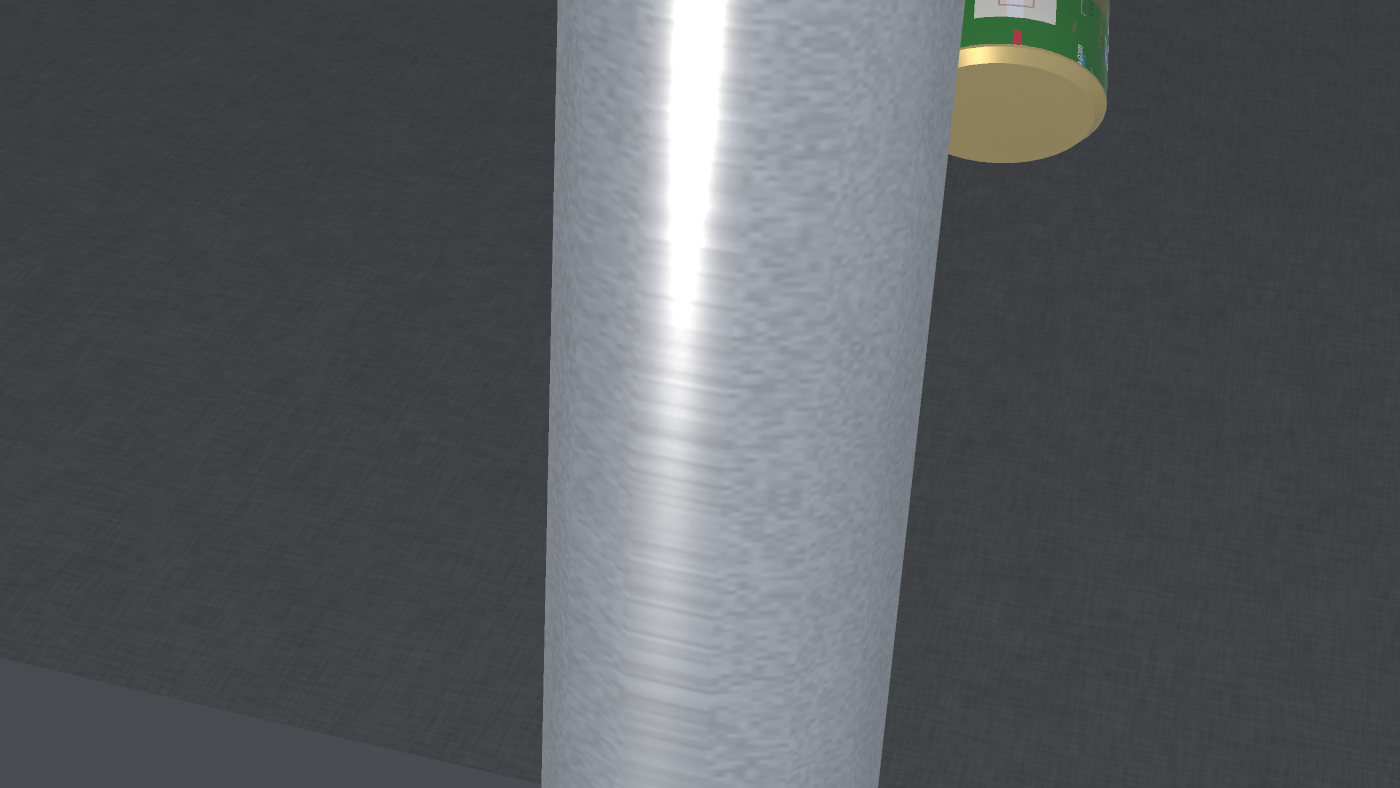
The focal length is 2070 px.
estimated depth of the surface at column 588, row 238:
0.25 metres.
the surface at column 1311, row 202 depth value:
2.40 metres.
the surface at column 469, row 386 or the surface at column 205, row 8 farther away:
The surface at column 205, row 8.
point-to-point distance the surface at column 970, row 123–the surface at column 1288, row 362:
1.51 metres.
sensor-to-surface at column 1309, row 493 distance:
1.99 metres.
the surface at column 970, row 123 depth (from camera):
0.74 metres.
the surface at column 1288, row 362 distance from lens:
2.15 metres.
